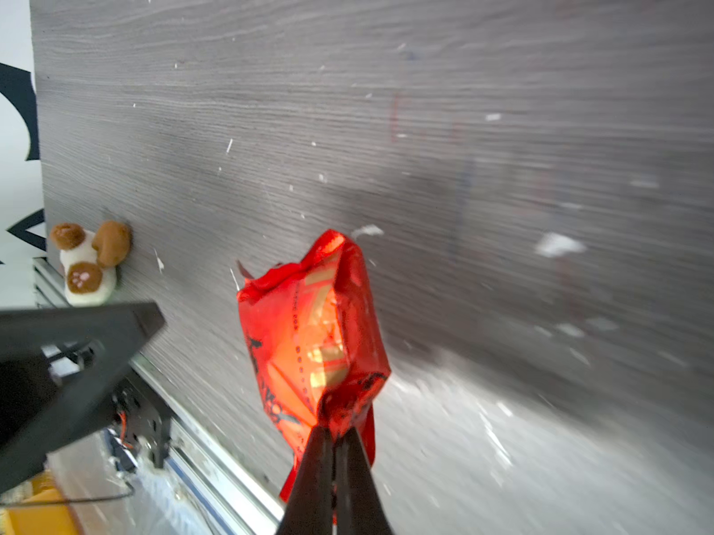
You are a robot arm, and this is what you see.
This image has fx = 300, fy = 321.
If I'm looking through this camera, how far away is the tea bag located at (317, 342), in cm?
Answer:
8 cm
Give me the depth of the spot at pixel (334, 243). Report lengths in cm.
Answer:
10 cm
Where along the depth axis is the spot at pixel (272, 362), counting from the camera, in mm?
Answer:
94 mm
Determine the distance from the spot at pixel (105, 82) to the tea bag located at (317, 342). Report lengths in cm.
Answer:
34 cm
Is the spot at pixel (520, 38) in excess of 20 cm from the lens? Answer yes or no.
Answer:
no
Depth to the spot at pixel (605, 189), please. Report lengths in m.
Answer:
0.10 m
